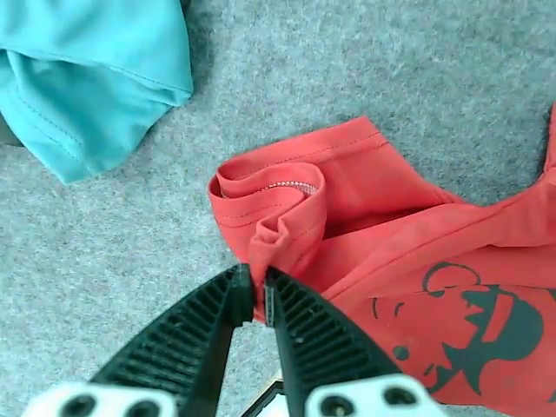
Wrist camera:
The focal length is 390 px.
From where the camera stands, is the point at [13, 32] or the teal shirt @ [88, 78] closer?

The point at [13, 32], it seems.

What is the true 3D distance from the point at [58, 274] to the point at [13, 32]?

Looks like 14.3 centimetres.

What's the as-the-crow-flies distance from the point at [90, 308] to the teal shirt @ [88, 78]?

Around 14.4 centimetres, point to point.

